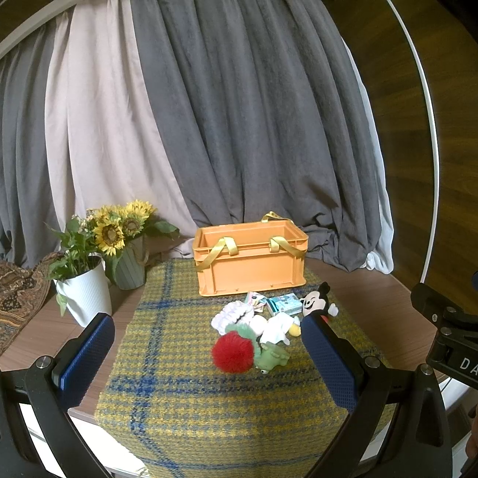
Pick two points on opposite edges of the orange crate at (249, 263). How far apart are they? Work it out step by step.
Physical size: about 28.4 cm
Edge pixels: (195, 263), (307, 248)
Size in pixels = sqrt((307 - 195)^2 + (263 - 248)^2) = 113 px
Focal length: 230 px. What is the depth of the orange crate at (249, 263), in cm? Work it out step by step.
Depth = focal length * physical size / size in pixels = 230 * 28.4 / 113 = 57.8 cm
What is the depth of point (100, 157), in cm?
67.2
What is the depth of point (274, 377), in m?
0.33
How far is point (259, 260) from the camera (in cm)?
55.5
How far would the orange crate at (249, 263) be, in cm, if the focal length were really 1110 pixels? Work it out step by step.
Depth = focal length * physical size / size in pixels = 1110 * 28.4 / 113 = 279.0 cm
